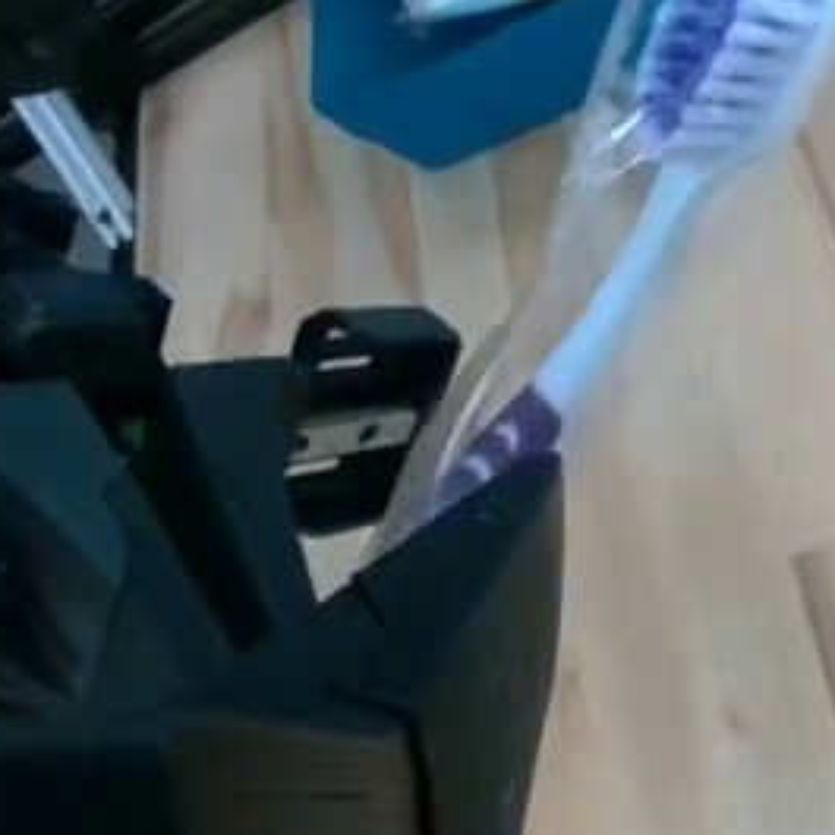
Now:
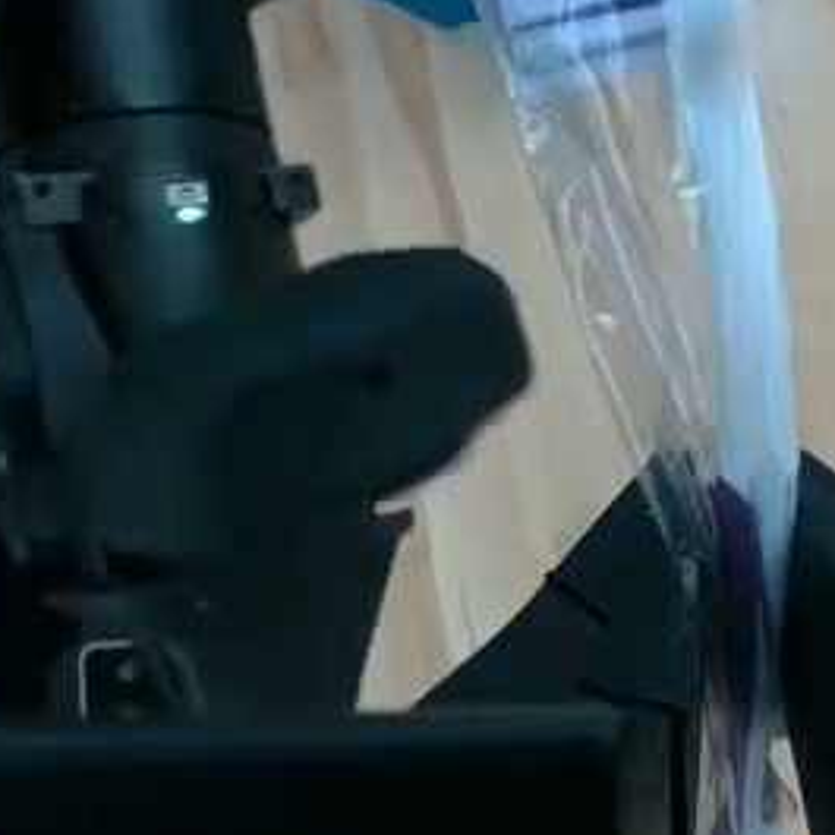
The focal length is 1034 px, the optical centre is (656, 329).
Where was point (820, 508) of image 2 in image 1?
on the gripper
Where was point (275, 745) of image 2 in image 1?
on the gripper
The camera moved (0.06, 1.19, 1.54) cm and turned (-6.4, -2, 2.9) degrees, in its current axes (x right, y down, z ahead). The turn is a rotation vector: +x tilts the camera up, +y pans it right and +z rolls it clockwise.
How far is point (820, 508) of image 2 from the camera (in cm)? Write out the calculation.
In image 1: it moves with the camera, so can't triangulate
Depth by eye ≈ 9.0 cm
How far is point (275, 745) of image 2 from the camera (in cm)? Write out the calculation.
In image 1: it moves with the camera, so can't triangulate
Depth by eye ≈ 3.5 cm
